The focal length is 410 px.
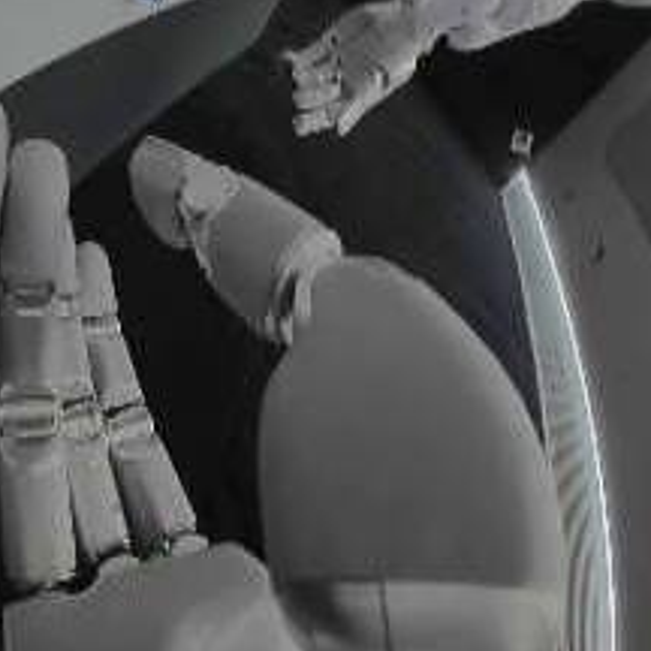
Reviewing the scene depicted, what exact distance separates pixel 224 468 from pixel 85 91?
0.567 meters

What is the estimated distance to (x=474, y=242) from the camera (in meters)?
2.004

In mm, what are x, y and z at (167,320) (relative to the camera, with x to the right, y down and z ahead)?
(-300, -7, 736)

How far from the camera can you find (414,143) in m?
1.993

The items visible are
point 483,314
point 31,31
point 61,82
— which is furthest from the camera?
point 483,314

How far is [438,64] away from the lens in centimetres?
257.7

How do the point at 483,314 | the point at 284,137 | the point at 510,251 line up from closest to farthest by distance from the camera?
1. the point at 284,137
2. the point at 483,314
3. the point at 510,251

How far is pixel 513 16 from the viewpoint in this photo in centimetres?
37.2

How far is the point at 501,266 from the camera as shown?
217.6 cm

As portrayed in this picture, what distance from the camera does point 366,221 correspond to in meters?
1.371

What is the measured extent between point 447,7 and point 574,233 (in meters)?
2.494

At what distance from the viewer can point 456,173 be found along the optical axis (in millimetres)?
2251

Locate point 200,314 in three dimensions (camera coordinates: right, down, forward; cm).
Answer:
(-25.0, -1.7, 79.2)

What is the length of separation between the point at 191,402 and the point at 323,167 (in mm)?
863

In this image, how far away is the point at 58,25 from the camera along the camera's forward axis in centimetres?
18.7

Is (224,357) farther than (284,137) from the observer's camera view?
No

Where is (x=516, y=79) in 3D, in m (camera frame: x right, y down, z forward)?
(1.424, -1.340, 2.607)

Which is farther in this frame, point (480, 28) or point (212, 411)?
point (212, 411)

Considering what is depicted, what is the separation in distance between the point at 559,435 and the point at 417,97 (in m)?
1.697

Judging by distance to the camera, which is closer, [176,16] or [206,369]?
[176,16]

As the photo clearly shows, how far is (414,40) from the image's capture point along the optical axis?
1.224 feet

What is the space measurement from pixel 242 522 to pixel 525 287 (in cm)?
215.2

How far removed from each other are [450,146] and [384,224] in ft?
4.160
